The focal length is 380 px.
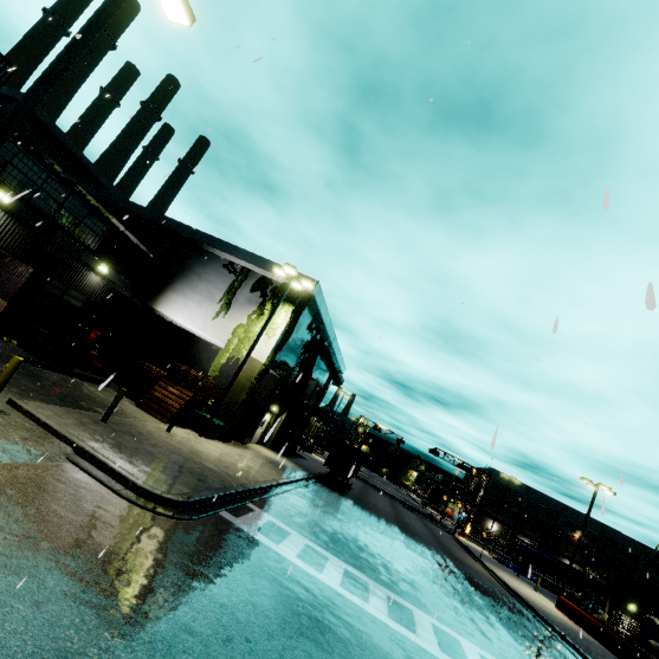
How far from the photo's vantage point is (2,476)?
6.35 meters

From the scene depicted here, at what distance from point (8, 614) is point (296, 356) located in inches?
978

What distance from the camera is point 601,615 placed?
34.1m

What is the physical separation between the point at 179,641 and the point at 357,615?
207 inches

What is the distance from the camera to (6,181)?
1519 cm

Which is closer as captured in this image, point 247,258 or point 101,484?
point 101,484

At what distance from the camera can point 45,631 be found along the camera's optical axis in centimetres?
388

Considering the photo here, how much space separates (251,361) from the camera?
21704 millimetres

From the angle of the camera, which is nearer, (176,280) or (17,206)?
(17,206)

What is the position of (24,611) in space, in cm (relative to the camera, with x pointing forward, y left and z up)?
(398, 339, -313)

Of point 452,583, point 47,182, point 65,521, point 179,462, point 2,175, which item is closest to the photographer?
point 65,521

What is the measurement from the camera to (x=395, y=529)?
25.6m

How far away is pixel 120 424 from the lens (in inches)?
504

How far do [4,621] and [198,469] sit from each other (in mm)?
8998

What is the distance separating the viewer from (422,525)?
38764mm

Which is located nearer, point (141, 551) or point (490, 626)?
point (141, 551)

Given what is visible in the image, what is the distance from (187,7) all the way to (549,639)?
1056 inches

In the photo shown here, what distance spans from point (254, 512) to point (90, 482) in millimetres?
5665

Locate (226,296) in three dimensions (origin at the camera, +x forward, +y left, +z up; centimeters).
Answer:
(2382, 655, 204)

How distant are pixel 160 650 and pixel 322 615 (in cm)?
419

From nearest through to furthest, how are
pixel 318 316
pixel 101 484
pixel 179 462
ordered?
pixel 101 484 < pixel 179 462 < pixel 318 316

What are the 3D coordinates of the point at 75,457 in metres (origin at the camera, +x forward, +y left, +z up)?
(8.58, 5.97, -3.00)

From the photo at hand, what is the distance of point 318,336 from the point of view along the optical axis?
31.5 m
